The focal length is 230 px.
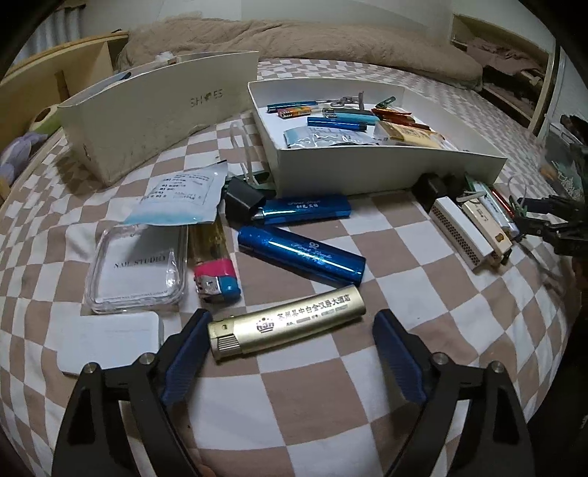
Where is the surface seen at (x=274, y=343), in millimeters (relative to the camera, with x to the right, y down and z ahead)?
(-8, 44, 101)

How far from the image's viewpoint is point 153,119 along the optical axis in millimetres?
203

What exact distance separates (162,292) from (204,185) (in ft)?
0.275

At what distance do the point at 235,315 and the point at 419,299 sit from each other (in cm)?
11.0

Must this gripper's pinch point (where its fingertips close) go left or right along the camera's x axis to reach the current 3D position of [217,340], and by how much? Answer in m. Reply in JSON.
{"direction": "left", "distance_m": 0.035}

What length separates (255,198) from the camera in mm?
148

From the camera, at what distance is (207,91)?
24.7cm

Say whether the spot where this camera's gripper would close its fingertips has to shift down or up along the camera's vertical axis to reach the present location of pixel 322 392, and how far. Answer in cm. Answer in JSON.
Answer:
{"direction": "down", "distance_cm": 3.2}

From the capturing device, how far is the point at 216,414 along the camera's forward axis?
0.080 metres

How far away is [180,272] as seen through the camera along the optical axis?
0.387ft

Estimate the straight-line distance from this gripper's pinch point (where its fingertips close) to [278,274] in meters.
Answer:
0.023

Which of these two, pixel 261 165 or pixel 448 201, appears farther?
pixel 261 165

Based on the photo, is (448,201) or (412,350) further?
(448,201)

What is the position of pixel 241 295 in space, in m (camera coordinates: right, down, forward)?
(-0.028, 0.025, 0.121)

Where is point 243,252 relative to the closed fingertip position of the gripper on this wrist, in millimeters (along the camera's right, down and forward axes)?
(-30, -34, 9)

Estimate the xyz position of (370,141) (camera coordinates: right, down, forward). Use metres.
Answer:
(0.081, -0.113, 0.204)

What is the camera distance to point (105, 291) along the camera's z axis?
0.105 metres

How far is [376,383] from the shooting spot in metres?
0.092

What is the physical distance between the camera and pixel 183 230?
0.441 feet

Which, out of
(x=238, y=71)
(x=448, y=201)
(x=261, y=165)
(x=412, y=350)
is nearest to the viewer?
(x=412, y=350)

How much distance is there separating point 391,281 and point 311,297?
5.5cm

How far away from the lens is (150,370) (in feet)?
0.201

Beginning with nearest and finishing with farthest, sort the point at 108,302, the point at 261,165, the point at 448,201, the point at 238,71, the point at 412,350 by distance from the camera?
the point at 412,350
the point at 108,302
the point at 448,201
the point at 261,165
the point at 238,71

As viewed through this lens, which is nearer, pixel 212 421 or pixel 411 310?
pixel 212 421

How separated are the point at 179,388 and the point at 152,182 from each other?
0.196 m

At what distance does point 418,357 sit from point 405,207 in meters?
0.144
